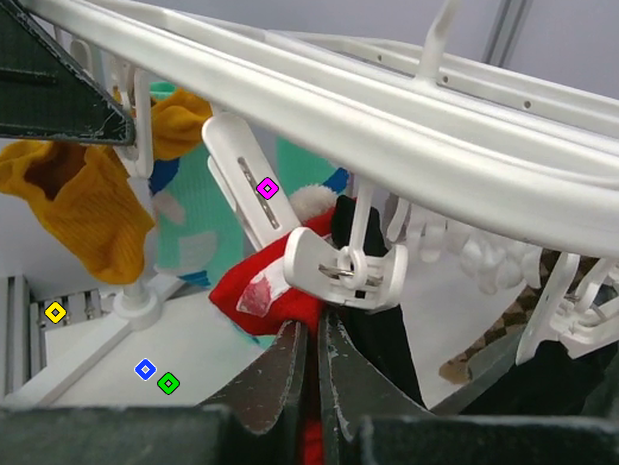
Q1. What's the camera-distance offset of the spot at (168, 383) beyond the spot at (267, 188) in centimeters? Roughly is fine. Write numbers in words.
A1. forty-one centimetres

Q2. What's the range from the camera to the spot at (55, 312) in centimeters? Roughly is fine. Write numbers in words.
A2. sixty-four centimetres

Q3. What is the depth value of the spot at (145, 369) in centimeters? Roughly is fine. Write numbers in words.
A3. fifty-seven centimetres

